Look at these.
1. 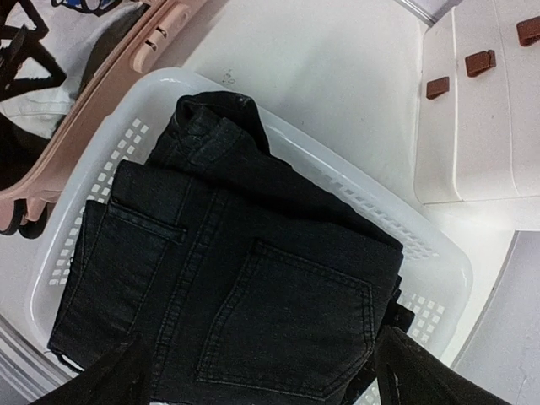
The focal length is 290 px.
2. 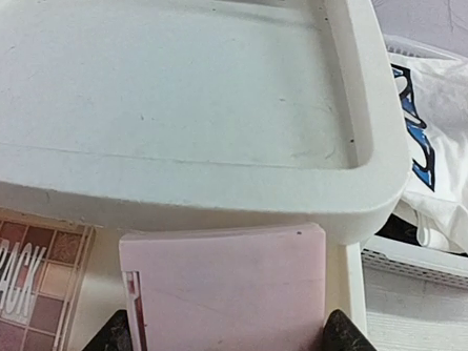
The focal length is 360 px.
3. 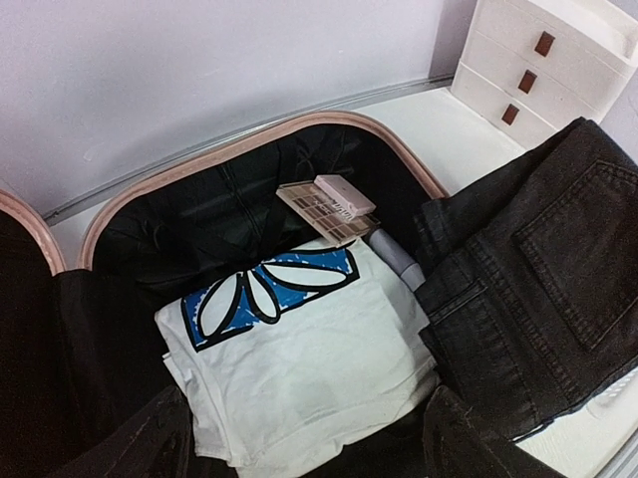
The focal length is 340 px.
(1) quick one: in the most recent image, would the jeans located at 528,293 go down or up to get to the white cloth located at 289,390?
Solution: Down.
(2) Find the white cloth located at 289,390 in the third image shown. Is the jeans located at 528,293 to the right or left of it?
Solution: Right.
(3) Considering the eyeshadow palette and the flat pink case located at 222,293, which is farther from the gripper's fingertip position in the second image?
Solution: The eyeshadow palette.
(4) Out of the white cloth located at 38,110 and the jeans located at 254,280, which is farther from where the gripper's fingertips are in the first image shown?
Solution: The white cloth.
